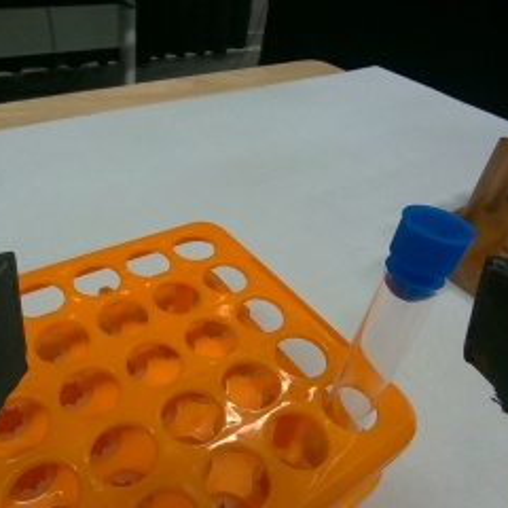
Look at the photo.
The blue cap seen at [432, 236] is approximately 15 millimeters in width.
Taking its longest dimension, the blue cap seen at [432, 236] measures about 23 millimeters.
